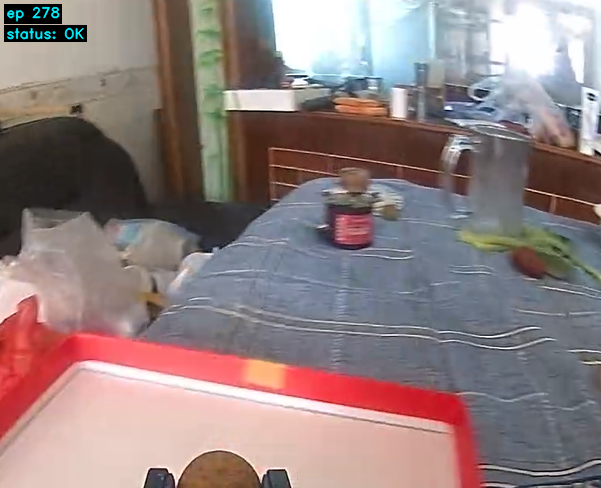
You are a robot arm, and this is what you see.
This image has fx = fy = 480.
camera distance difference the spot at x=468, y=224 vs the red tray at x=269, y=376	331 mm
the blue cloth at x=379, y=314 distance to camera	415 mm
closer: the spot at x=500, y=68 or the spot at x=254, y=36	the spot at x=500, y=68
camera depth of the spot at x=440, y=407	271 mm
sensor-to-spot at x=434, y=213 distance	675 mm
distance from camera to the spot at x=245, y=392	289 mm
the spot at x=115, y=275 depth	788 mm
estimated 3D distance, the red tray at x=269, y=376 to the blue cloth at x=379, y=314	158 mm
